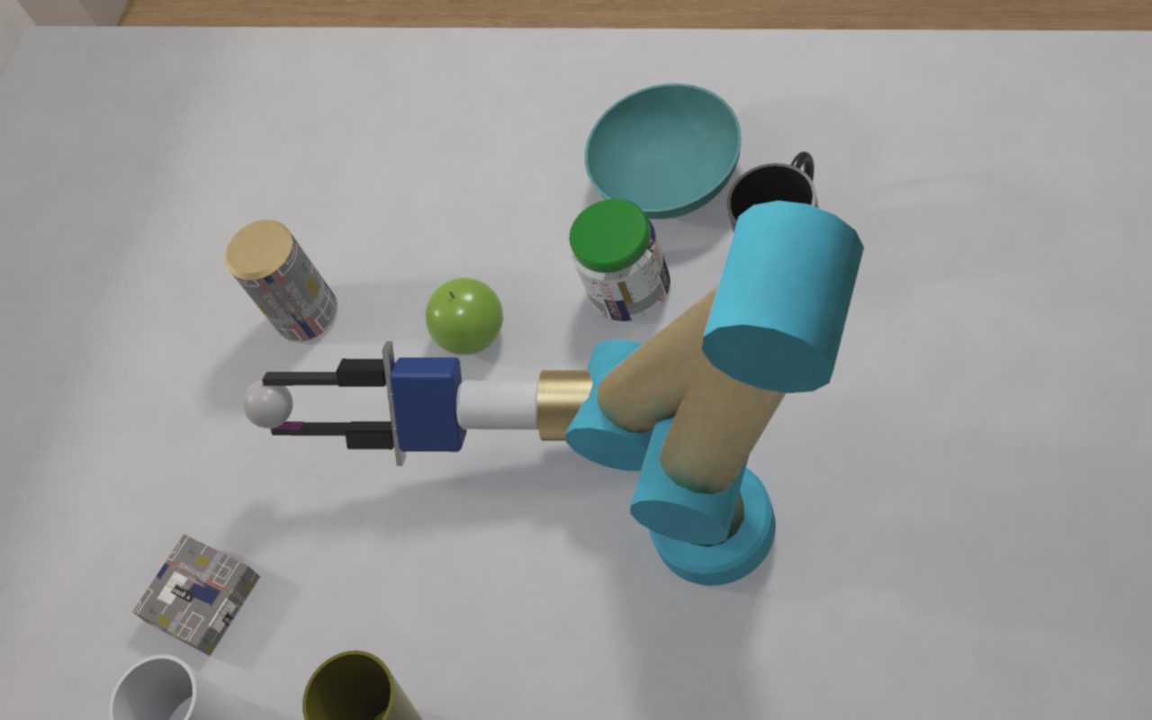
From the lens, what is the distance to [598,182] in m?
1.418

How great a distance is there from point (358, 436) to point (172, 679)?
0.256 meters

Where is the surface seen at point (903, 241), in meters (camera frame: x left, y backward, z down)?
(-0.296, -1.350, -0.107)

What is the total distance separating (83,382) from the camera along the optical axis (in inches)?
58.89

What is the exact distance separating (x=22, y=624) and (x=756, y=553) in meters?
0.681

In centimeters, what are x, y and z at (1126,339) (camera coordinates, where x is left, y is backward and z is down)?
(-46.1, -125.1, -1.7)

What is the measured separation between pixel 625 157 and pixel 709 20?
107.2 centimetres

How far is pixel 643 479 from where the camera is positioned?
44.85 inches

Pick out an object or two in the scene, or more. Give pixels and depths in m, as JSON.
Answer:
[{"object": "ball", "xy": [267, 405], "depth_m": 1.283}, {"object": "bowl", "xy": [664, 149], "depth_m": 1.461}]

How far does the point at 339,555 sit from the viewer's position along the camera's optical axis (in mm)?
1328

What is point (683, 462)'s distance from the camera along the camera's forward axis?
107.9cm

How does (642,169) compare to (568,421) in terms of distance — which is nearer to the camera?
(568,421)

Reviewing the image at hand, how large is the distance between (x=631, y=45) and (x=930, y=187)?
0.361 m

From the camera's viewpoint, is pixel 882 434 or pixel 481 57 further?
pixel 481 57

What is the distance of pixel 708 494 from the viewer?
111.6 centimetres

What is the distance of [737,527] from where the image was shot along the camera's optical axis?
47.51 inches

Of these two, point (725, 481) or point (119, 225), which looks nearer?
point (725, 481)

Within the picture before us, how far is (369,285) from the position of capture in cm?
147.0
